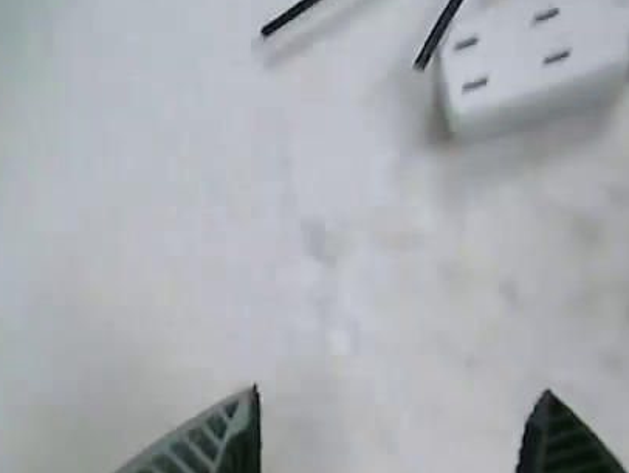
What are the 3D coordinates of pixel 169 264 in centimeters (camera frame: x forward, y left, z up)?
(25.2, 5.3, -1.0)

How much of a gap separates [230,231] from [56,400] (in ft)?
0.320

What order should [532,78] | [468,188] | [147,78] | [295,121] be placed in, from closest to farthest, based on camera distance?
1. [532,78]
2. [468,188]
3. [295,121]
4. [147,78]

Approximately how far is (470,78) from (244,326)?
10.9 cm

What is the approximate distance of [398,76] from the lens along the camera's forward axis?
228mm

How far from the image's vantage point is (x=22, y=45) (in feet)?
0.932

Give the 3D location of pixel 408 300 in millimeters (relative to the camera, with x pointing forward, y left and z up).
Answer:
(221, -30, -20)

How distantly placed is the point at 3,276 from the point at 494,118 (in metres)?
0.198

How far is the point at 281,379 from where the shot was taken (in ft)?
0.765

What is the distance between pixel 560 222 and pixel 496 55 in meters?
0.051

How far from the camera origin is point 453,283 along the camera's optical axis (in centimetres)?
21.6

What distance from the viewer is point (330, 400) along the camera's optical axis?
0.743ft

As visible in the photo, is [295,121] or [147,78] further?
[147,78]

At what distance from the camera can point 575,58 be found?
7.68 inches

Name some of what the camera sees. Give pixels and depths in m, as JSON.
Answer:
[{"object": "smooth white plastic outlet socket", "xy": [533, 55], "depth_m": 0.198}, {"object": "matt white counter", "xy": [39, 140], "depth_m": 0.278}]

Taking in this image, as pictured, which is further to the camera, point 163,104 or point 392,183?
point 163,104

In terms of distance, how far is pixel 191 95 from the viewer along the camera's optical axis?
0.836 ft

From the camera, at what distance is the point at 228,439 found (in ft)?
0.351
